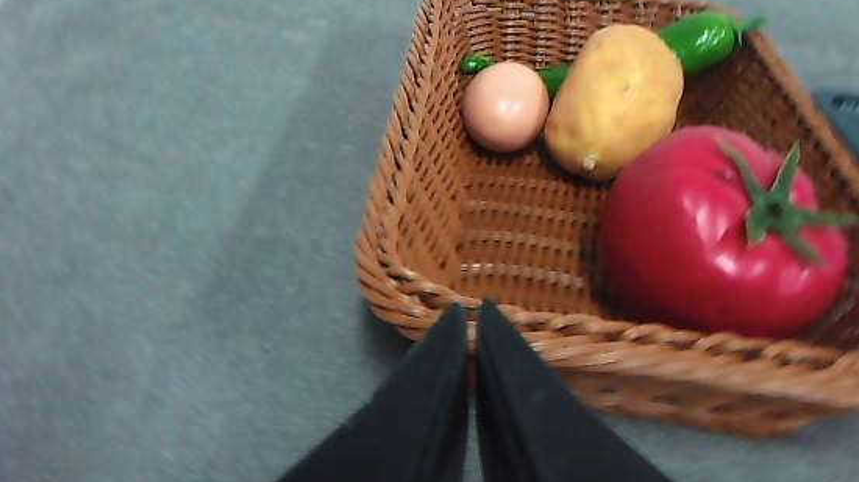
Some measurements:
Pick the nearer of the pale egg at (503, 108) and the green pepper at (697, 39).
Going with the pale egg.
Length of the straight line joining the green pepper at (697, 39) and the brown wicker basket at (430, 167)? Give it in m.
Roughly 0.198 metres in a straight line.
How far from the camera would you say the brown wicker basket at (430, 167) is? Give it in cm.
Somewhere near 28.6 centimetres.
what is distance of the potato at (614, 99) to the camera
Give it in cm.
31.8 centimetres.
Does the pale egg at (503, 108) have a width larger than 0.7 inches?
yes
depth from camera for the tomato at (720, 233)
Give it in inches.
The camera is 9.1 inches from the tomato at (720, 233).
